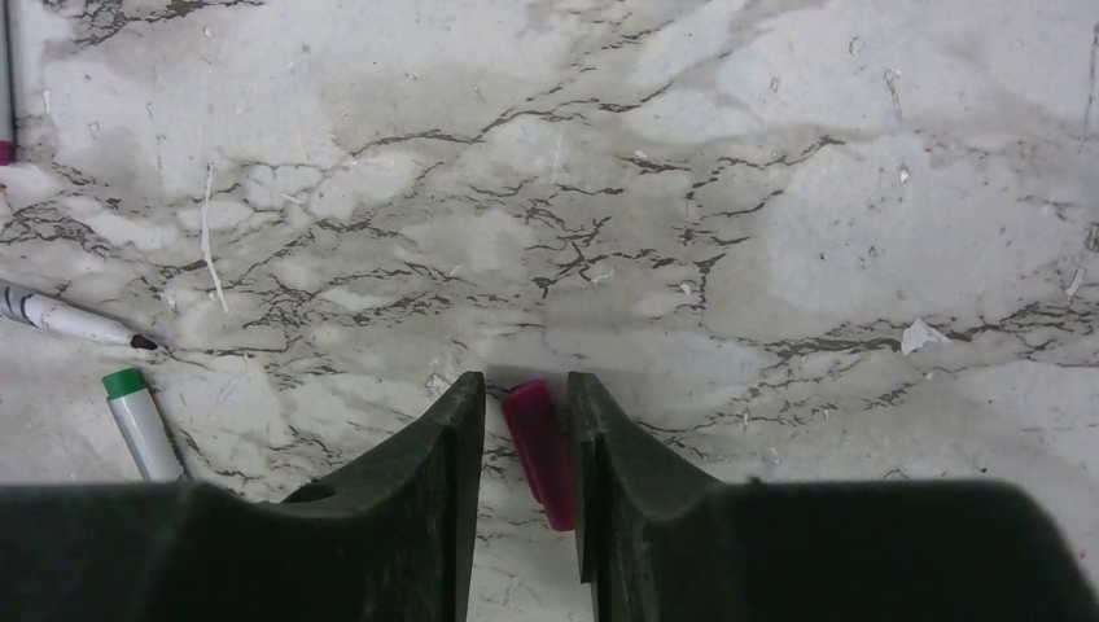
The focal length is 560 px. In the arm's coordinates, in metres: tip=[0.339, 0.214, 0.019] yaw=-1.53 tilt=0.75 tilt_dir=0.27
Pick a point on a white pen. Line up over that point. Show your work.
White pen: at (29, 307)
Where the gripper would land: (530, 381)
Error right in the picture ≈ -0.155 m
Error up in the picture ≈ 0.017 m
Picture right, in the arm's axes = (cos(yaw), sin(yaw)) = (cos(-1.53), sin(-1.53)) = (0.041, -0.999)
Picture up, in the arm's axes = (-sin(yaw), cos(yaw)) = (0.999, 0.041)
Move = error right · picture right + error up · picture up = -0.155 · (0.041, -0.999) + 0.017 · (0.999, 0.041) = (0.011, 0.156) m
New position = tip + move = (0.339, 0.214) + (0.011, 0.156) = (0.350, 0.370) m
Length of the move = √(0.011² + 0.156²) = 0.156 m
Lined up already (within 0.02 m)? 0.156 ≥ 0.02, so no
